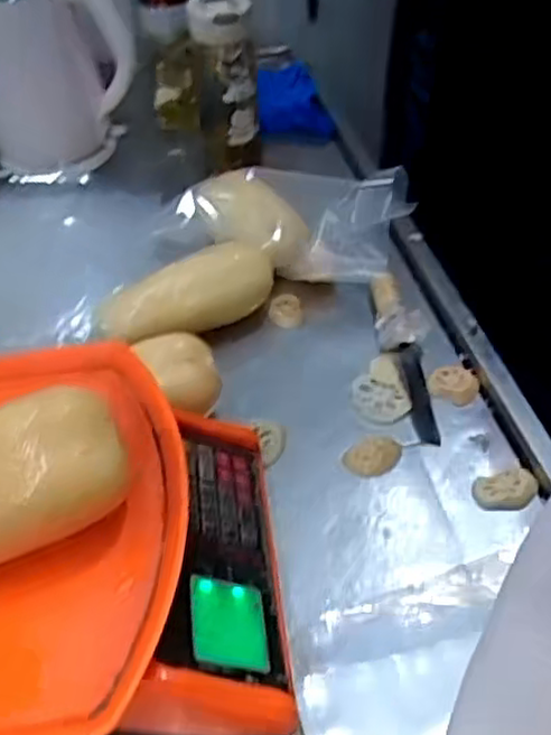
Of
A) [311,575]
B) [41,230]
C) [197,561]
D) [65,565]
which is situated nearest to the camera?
[65,565]

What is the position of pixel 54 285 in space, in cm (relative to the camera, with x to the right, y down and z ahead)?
(-22.8, -8.5, 80.3)

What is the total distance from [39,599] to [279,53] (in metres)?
0.955

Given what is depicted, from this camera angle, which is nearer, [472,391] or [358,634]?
[358,634]

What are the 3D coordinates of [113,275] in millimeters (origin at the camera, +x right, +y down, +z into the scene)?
(-168, -96, 807)

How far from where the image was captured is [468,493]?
23.90 inches

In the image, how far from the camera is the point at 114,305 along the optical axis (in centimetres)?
72.3

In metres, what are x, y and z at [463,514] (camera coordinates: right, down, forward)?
(0.148, 0.116, 0.597)

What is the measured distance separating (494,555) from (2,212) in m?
0.661

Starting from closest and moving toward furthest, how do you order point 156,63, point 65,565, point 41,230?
point 65,565 → point 41,230 → point 156,63

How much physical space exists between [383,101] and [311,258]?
0.455 meters

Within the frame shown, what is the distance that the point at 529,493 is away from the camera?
58.9 centimetres

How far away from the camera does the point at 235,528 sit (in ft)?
1.786

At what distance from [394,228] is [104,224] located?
1.061 ft

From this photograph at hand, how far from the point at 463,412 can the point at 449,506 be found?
96 mm

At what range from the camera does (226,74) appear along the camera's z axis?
0.853 meters

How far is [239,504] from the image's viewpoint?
0.562 meters

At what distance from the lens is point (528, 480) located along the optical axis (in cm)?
59.3

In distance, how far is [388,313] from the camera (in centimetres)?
72.2

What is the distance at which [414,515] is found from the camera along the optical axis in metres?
0.598

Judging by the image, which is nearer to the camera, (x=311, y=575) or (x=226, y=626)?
(x=226, y=626)

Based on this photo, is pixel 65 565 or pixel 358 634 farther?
pixel 358 634

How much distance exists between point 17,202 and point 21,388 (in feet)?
1.440
